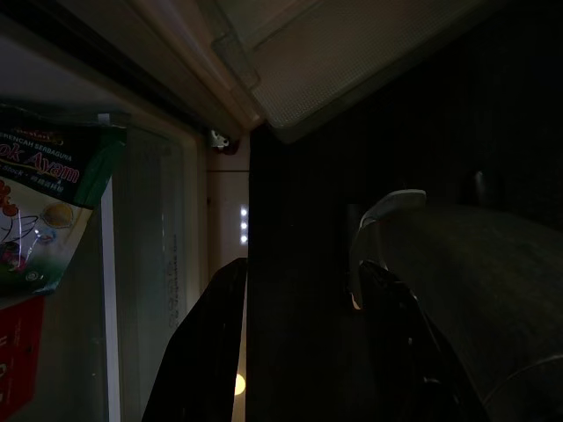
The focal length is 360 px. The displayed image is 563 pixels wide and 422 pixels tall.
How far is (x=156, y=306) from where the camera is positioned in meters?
0.470

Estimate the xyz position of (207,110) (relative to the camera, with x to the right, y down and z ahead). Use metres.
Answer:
(-0.088, -0.114, 0.409)

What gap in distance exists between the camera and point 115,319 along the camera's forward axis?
0.359 metres

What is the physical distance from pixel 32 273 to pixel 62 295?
42mm

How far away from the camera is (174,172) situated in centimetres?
55.1

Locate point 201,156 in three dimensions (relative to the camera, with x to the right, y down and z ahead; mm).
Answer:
(-141, -91, 610)

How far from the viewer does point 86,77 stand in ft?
0.903

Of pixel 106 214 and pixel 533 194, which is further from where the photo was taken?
pixel 533 194

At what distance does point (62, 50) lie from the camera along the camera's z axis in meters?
0.245

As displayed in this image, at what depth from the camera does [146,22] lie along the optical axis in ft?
0.683

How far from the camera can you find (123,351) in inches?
14.58

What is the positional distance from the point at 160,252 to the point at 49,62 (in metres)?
0.300

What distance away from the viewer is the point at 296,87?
0.292 m

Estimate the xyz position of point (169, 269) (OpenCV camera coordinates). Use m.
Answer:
(-0.167, 0.086, 0.521)

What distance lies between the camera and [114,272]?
35.4 centimetres

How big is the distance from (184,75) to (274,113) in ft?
0.267

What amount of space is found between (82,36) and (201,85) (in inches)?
4.60

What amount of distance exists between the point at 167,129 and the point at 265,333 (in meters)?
0.417

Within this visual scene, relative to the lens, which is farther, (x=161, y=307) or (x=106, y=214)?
(x=161, y=307)

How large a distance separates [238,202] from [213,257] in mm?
112

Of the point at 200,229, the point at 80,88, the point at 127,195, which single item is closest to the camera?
the point at 80,88

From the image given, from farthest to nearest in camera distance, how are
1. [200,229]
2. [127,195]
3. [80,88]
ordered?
[200,229] > [127,195] > [80,88]

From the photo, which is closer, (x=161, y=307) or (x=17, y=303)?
(x=17, y=303)
